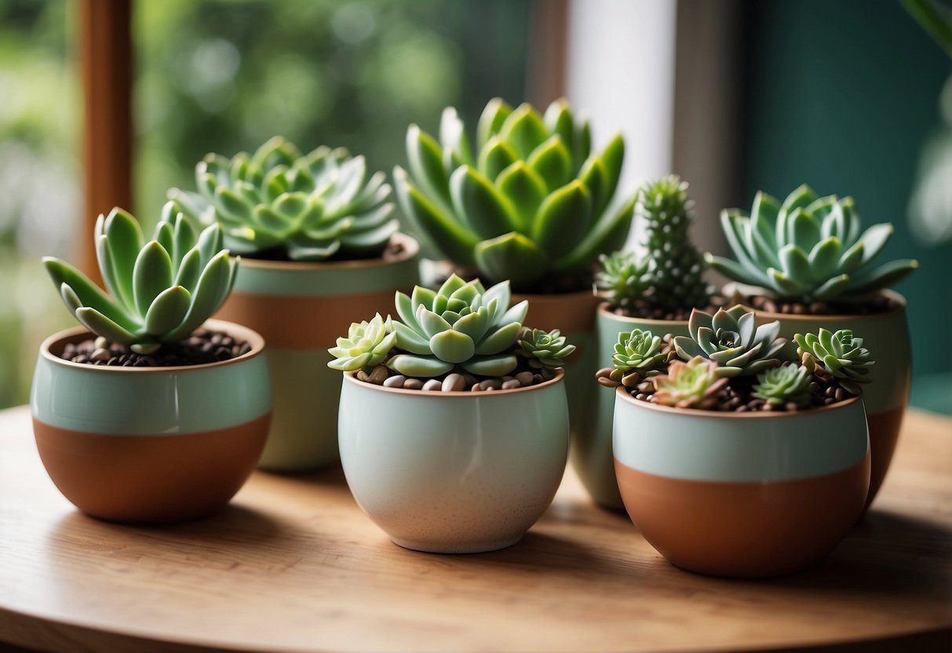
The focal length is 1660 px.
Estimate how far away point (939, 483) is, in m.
0.934
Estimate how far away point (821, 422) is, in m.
0.747
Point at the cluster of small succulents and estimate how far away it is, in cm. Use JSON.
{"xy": [738, 365], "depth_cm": 76.0}
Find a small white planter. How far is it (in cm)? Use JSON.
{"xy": [454, 461], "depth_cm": 76.5}
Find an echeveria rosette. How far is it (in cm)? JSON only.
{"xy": [515, 193], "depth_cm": 87.9}
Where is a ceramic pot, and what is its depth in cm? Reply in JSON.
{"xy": [742, 483], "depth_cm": 74.1}
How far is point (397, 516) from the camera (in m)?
0.783
